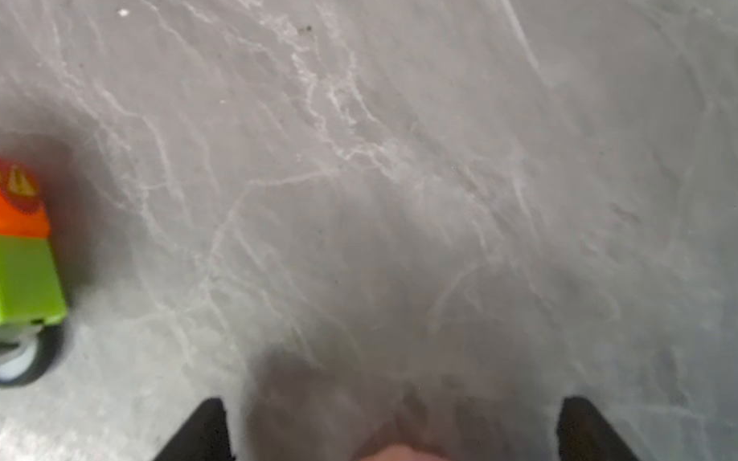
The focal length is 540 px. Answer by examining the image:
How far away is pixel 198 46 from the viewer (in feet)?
0.374

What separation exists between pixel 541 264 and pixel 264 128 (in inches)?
2.50

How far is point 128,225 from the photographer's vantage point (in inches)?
4.51

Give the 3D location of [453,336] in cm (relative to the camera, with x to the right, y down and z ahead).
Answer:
(1.7, 1.9, 11.3)

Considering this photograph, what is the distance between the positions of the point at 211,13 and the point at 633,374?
0.112 m

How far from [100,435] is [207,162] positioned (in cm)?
5.2

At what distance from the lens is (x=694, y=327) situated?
0.112 metres

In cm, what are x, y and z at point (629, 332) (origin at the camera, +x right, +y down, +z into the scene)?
(5.3, 1.8, 11.2)

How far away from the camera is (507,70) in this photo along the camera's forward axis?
11.2 cm

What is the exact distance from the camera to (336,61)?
11.3cm

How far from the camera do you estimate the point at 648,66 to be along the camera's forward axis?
0.111 meters

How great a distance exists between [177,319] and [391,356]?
4.3 centimetres

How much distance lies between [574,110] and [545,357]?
0.048 meters

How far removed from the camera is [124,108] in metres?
0.115

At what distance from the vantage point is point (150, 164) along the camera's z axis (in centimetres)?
11.4

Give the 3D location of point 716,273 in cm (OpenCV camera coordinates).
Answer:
(7.2, 0.8, 11.2)

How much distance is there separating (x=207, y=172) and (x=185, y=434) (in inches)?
1.83

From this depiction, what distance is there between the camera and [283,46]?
113mm
